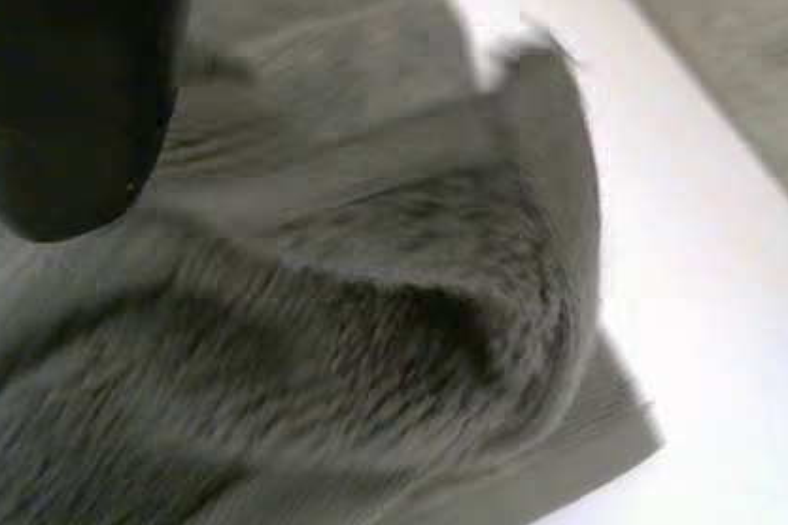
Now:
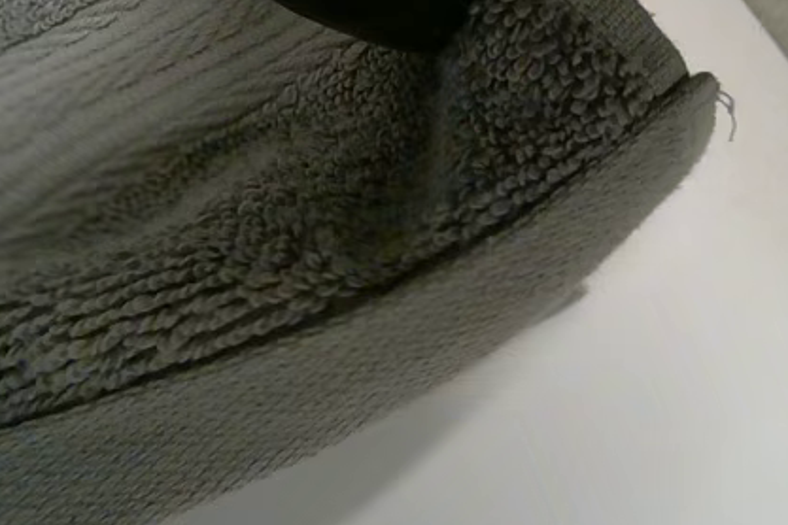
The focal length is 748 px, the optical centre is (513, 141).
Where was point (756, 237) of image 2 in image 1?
[783, 367]
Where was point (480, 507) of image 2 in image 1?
out of view
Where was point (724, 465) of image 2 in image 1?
out of view
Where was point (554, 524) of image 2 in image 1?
out of view
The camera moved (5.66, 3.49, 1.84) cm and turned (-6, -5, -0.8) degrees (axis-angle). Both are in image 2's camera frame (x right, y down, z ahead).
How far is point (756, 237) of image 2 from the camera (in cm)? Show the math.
Match in image 1: (783, 367)
Lens distortion: small
Without the rotation = (783, 367) rotated by (6, 5, 0.8) degrees = (848, 294)
Shift in x = 848 - 756 = 92 px
Pixels from centre = 848 - 513 = 335 px
Depth = (focal length * move right - pixels from centre * move ahead) / shift = (748 * 5.66 - 335 * 1.84) / 92 = (4233.68 - 616.4) / 92 = 3617.28 / 92 = 39.3 cm
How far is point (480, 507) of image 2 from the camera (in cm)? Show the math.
Match in image 1: out of view, so can't triangulate
Estimated depth ≈ 21.3 cm
